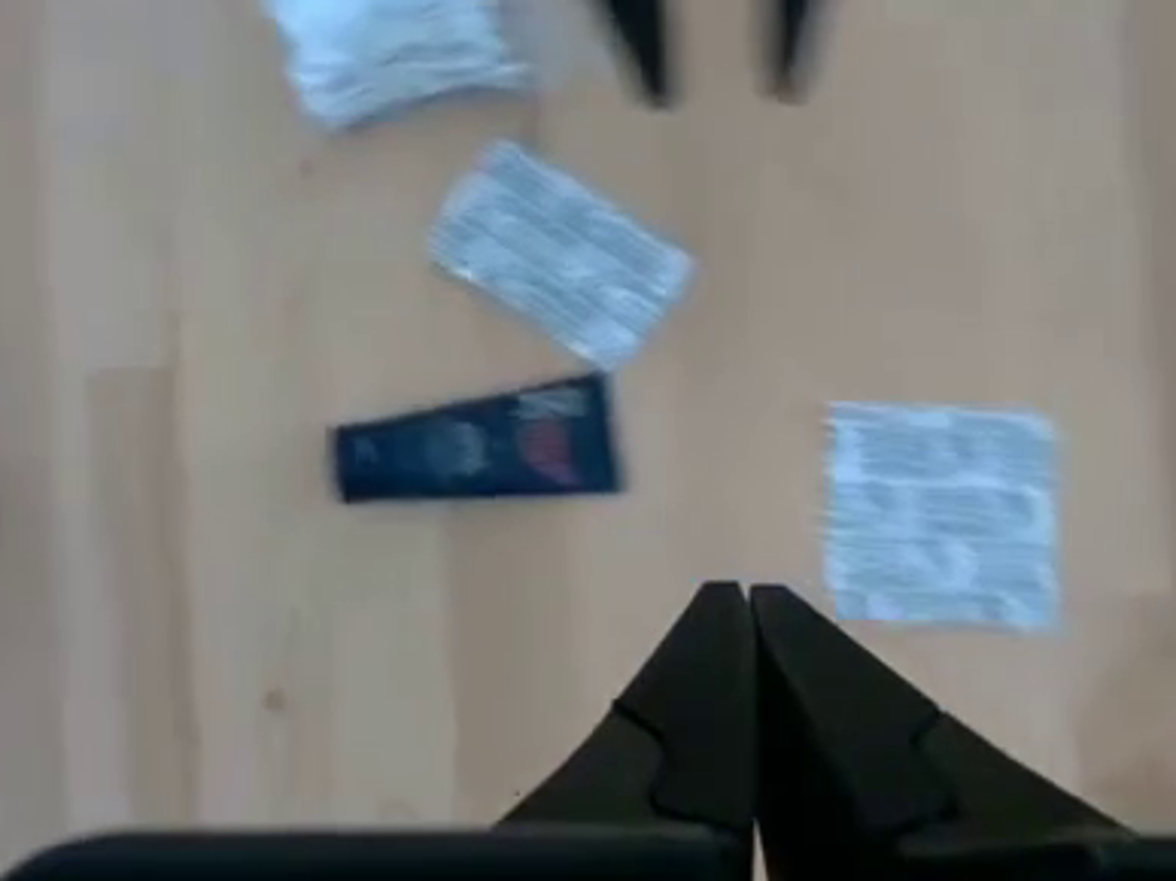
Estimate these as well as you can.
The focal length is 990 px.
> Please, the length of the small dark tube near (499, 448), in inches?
3.9 inches
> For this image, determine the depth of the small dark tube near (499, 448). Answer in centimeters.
35.7 centimeters
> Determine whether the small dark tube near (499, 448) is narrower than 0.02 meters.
no
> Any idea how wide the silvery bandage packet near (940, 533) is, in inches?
3.5 inches
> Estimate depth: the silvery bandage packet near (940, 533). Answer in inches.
15.0 inches
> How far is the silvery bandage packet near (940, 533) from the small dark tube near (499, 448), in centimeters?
17.1 centimeters
